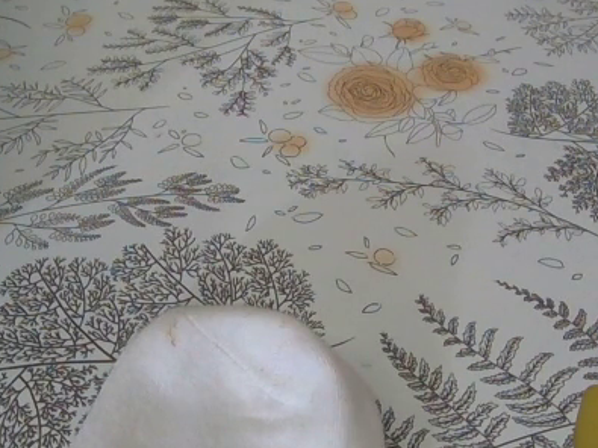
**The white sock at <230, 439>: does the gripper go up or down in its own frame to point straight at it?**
Down

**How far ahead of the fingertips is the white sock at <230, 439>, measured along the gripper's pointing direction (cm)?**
Around 5.2 centimetres

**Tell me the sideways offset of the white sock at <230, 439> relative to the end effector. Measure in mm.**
14 millimetres to the left

